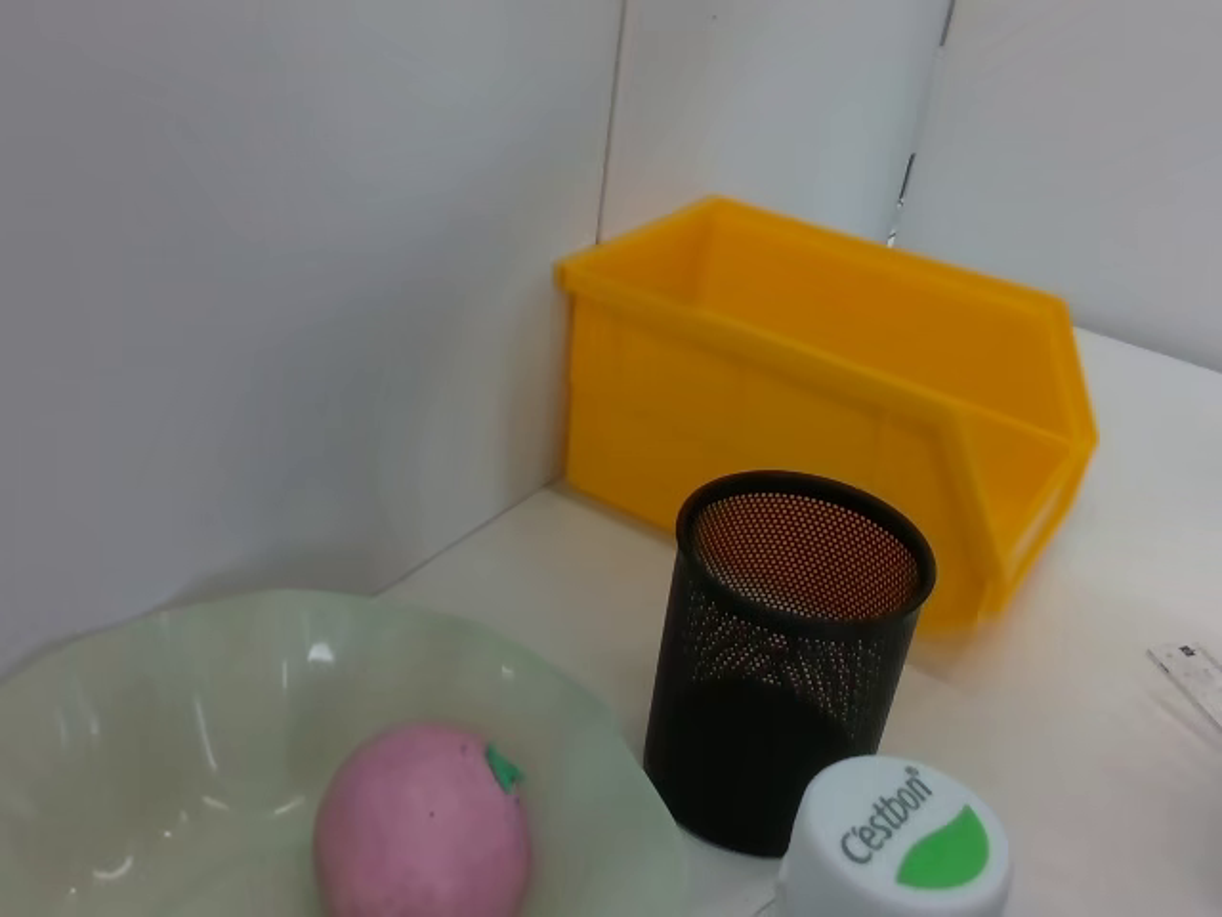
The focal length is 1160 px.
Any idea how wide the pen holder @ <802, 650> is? About 76 millimetres, judging by the image.
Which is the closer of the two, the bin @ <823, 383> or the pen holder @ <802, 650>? That's the pen holder.
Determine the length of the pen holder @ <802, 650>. Roughly 129 millimetres.
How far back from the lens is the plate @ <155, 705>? 368 millimetres.
